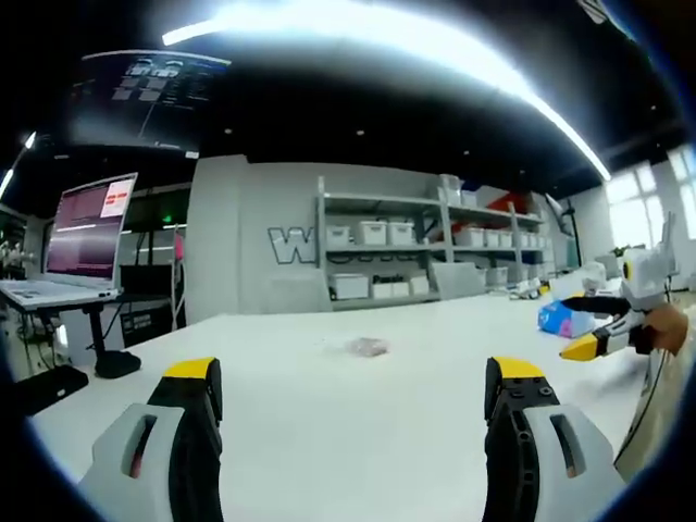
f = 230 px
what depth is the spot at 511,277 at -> About 325.3 centimeters
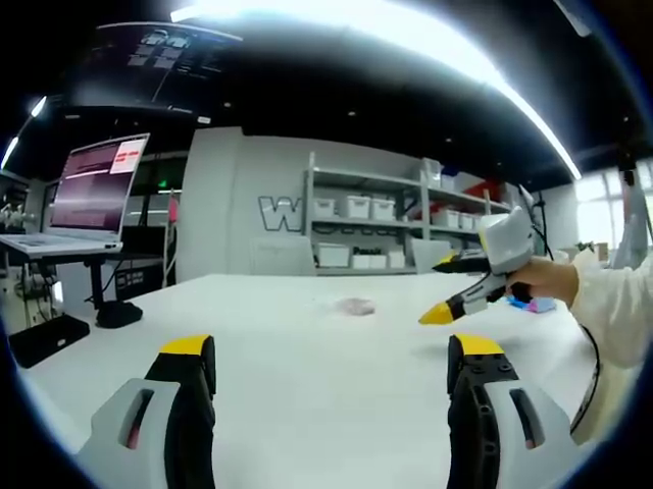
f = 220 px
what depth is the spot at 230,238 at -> About 269.4 centimeters
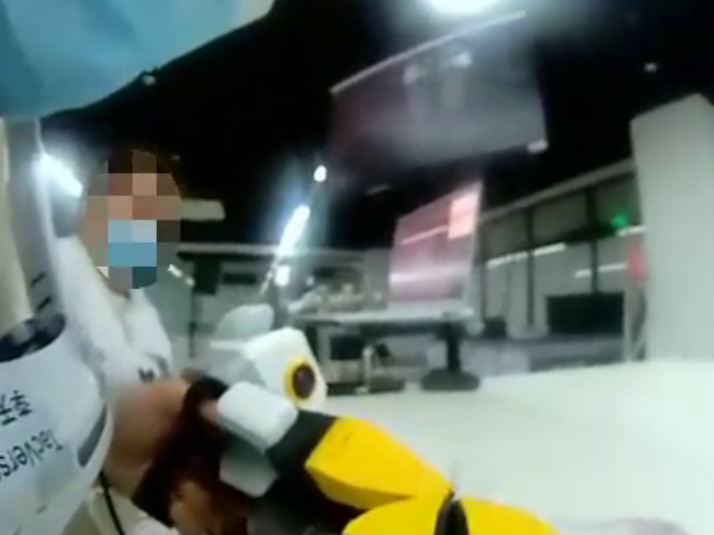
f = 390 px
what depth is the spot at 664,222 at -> About 229.9 centimeters
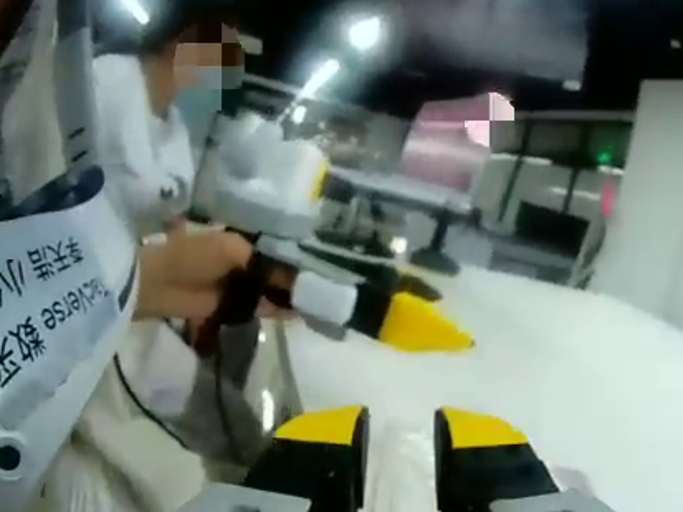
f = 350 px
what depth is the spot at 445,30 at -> About 70.5 centimeters
